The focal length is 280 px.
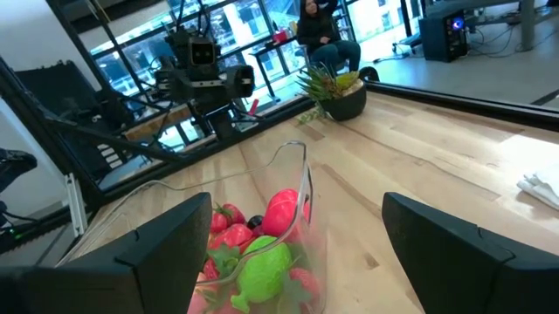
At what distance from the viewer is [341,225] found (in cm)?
33.4

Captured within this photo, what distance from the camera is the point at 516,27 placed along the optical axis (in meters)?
3.179

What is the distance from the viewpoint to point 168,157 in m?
0.721

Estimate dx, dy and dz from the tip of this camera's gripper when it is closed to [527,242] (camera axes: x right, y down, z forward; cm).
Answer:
(19.5, 5.3, 12.4)

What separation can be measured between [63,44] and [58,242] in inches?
154.50

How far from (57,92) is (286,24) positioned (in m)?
3.009

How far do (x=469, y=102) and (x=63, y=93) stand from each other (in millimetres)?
4378

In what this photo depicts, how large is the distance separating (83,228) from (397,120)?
2.215ft

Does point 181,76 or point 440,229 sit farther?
point 181,76

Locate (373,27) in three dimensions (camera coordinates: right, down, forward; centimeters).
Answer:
(133.4, -180.7, 395.4)

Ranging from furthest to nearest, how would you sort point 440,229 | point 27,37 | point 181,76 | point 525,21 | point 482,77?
point 27,37, point 525,21, point 482,77, point 181,76, point 440,229

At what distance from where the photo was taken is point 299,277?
23.8 centimetres

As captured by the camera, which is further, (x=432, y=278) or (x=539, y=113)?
(x=539, y=113)

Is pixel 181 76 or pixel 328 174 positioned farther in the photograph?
pixel 181 76

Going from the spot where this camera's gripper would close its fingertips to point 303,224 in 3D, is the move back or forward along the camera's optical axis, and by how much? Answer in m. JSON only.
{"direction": "forward", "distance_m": 0.131}

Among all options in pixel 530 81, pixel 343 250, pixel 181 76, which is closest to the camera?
pixel 343 250

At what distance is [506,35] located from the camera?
10.412ft

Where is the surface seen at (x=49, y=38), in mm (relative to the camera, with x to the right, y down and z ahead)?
(-2777, -1435, 3426)

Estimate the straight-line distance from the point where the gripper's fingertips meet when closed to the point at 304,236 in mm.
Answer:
145

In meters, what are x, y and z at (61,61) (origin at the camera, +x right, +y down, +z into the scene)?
(-2.715, -1.197, 3.538)

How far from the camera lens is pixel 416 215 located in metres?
0.090

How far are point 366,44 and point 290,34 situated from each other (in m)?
1.175

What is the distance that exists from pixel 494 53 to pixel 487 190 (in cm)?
338.7

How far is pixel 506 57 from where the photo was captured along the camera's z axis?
8.754 ft

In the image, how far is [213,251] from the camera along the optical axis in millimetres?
290

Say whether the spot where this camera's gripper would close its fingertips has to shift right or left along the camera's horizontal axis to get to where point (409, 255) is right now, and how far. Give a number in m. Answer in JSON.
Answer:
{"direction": "right", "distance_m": 0.033}

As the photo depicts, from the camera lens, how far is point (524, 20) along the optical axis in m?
2.659
